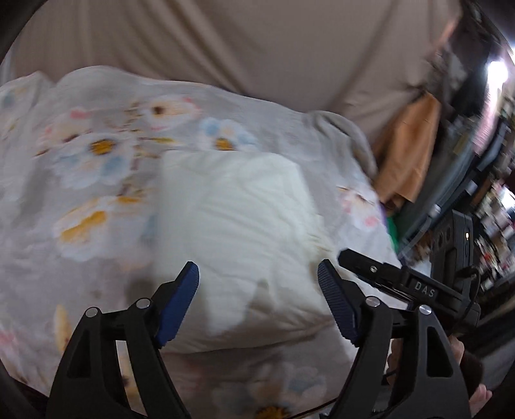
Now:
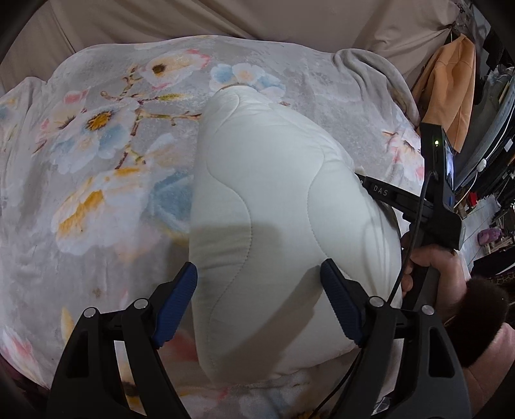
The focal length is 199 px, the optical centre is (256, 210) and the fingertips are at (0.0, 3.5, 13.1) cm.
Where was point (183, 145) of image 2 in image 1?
[176, 188]
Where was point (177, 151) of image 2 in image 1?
[171, 192]
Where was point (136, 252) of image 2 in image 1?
[134, 266]
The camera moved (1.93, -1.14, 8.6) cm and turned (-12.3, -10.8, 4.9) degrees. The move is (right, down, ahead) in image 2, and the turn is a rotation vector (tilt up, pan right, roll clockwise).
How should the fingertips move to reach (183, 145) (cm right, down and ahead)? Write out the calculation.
Same point in image 1: (176, 188)
Lens distortion: small
Without the rotation = (176, 188) rotated by (12.3, 10.8, -4.9) degrees = (211, 151)
Disparity in x = 211 - 183 = 28 px
Pixels from centre = 211 - 256 = -45 px
Depth = (focal length * move right - pixels from centre * move ahead) / disparity = (199 * 1.93 - (-45) * 8.6) / 28 = (384.07 - (-387)) / 28 = 771.07 / 28 = 27.5 cm
Right of the camera ≈ -11.1 cm
Down from the camera ≈ -9.8 cm
Offset = (right, down, depth) - fingertips = (-11.1, -9.8, 27.5) - (0.0, 3.5, 13.1) = (-11.1, -13.3, 14.4) cm
Would closing now pinch that exact spot? no
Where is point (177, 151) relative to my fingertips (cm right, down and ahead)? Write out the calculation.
Same point in image 1: (171, 192)
Lens distortion: small
Without the rotation = (171, 192) rotated by (12.3, 10.8, -4.9) degrees = (207, 156)
Disparity in x = 207 - 177 = 30 px
Pixels from centre = 207 - 256 = -49 px
Depth = (focal length * move right - pixels from centre * move ahead) / disparity = (199 * 1.93 - (-49) * 8.6) / 30 = (384.07 - (-421.4)) / 30 = 805.47 / 30 = 26.8 cm
Right of the camera ≈ -11.7 cm
Down from the camera ≈ -8.6 cm
Offset = (right, down, depth) - fingertips = (-11.7, -8.6, 26.8) - (0.0, 3.5, 13.1) = (-11.7, -12.1, 13.7) cm
Would closing now pinch that exact spot? no
